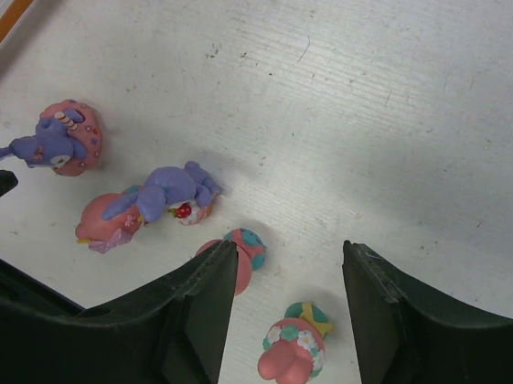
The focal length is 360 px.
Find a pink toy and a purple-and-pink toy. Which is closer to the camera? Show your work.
Pink toy: at (291, 360), depth ≈ 22.8 cm
Purple-and-pink toy: at (66, 143), depth ≈ 27.9 cm
Depths: 22.8 < 27.9
Closer to the camera: pink toy
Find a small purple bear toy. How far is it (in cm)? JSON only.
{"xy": [171, 186], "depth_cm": 24.3}
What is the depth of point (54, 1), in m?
0.307
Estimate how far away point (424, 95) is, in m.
0.242
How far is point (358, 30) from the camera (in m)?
0.247
